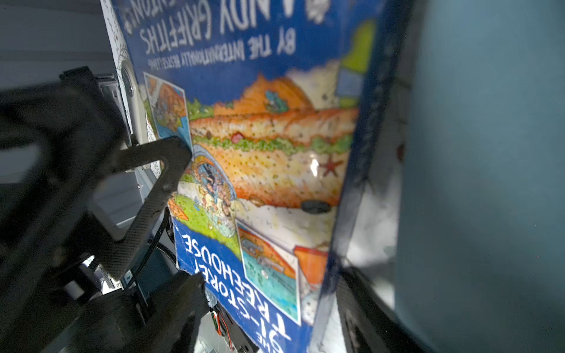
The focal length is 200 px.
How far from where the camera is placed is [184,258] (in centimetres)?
17.4

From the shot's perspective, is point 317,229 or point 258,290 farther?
point 258,290

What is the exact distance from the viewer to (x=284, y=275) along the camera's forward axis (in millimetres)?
85

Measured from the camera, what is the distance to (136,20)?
0.10 m

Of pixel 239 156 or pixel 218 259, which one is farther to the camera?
pixel 218 259

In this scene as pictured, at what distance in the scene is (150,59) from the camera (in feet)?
0.33

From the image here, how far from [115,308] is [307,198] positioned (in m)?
0.24

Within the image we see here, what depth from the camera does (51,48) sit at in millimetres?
248

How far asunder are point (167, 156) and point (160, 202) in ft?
0.08

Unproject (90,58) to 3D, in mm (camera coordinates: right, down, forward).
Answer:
(-255, -148, 277)

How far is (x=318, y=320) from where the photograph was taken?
88 mm

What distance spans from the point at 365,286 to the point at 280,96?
0.266 feet

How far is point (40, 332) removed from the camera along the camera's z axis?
2.85 inches

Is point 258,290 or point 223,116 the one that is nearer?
point 223,116

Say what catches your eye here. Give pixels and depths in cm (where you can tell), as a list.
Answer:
- light blue pouch (489,153)
- blue paperback book (259,153): 7.0 cm

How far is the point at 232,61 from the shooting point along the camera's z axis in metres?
0.06

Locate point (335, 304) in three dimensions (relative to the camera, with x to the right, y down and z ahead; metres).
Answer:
(0.032, 0.063, 0.100)

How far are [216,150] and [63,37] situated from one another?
1.062ft
